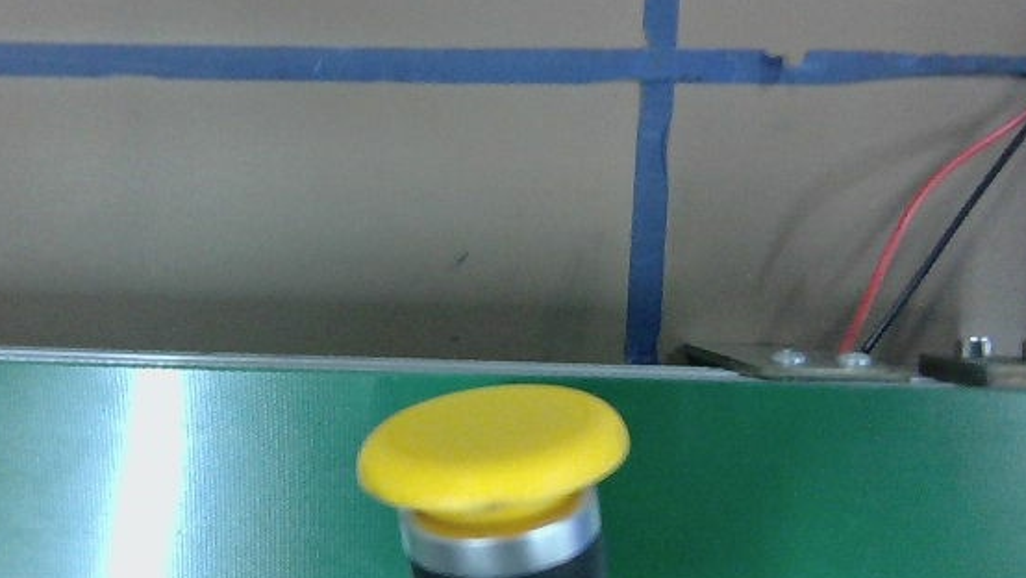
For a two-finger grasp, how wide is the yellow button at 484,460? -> 4.3 cm.
